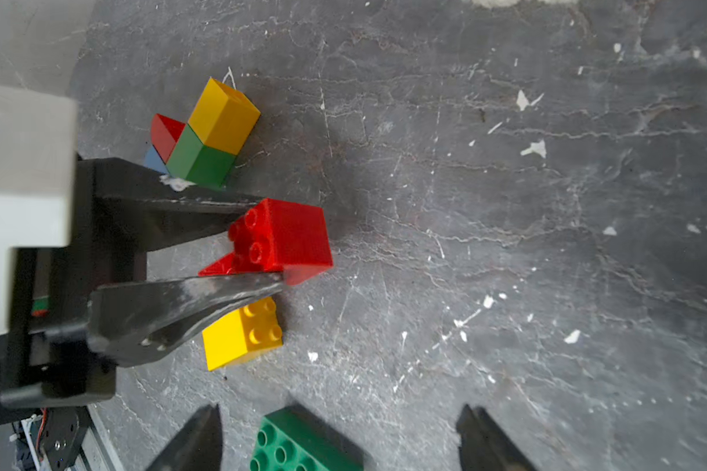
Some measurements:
**Question:** Distance between end-effector fingertips and the red lego brick at pixel 278,236?
(a) 10.4 centimetres (b) 6.4 centimetres
**Answer:** a

**Question:** Distance between end-effector fingertips and the yellow brick at pixel 224,115?
(a) 12.5 centimetres (b) 43.8 centimetres (c) 6.7 centimetres (d) 23.4 centimetres
**Answer:** d

